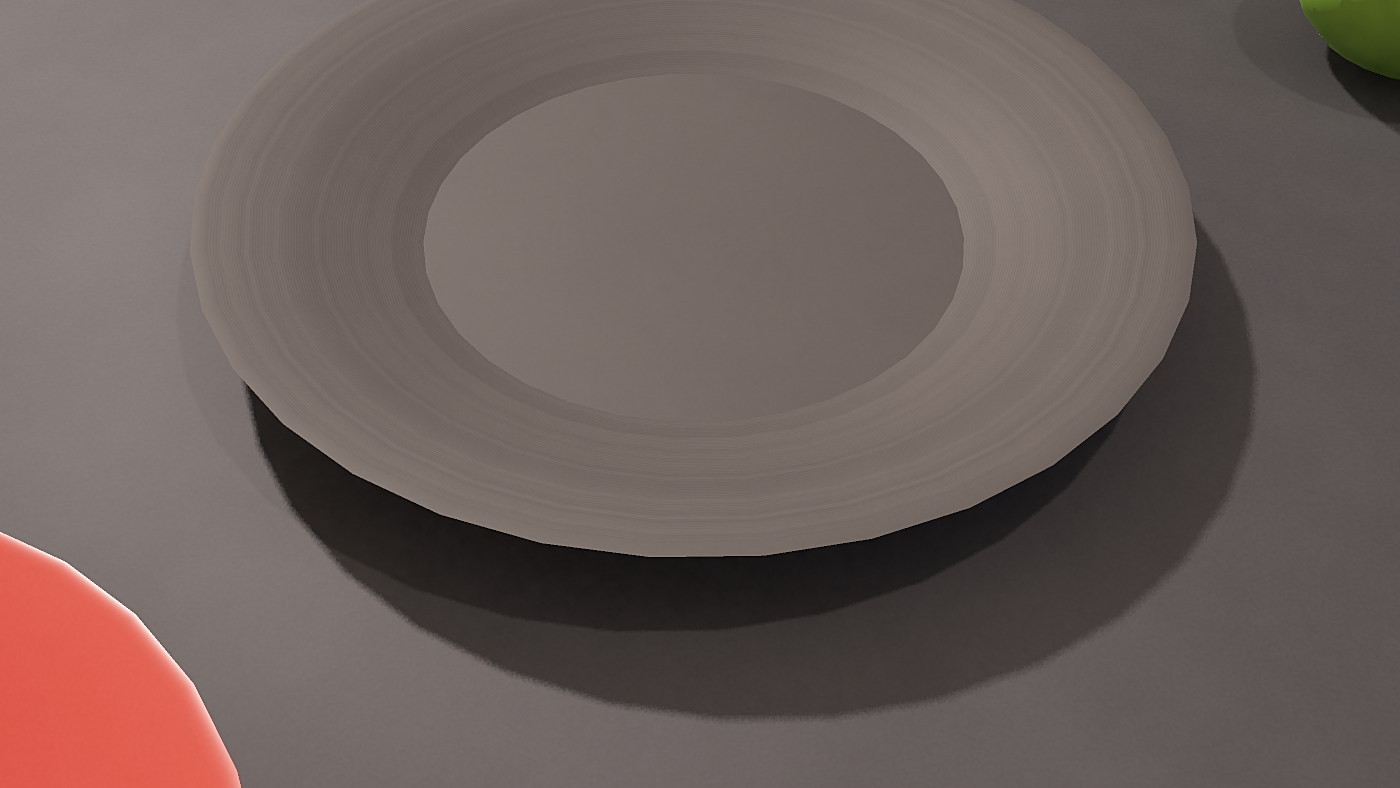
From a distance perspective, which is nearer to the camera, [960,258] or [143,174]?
[960,258]

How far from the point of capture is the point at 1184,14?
372 mm

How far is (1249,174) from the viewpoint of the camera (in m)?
0.323

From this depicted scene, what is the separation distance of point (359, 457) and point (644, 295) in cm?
7.6

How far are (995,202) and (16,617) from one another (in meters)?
0.207

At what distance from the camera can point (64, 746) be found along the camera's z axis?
201 millimetres

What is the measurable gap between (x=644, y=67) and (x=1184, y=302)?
0.147 m

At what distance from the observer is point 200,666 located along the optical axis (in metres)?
0.229

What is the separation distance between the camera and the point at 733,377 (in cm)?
27.0

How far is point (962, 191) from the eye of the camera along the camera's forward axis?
31.0 cm

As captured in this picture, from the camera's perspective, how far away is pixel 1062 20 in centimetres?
36.9

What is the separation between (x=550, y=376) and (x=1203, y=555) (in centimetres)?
12.5

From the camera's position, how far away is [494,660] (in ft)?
0.755

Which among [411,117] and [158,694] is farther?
[411,117]

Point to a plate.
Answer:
[693, 260]

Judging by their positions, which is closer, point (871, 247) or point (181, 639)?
point (181, 639)

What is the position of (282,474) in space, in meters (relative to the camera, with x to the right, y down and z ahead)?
(-0.078, 0.015, 0.258)

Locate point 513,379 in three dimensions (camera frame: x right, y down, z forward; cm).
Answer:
(-3.6, -0.3, 26.9)
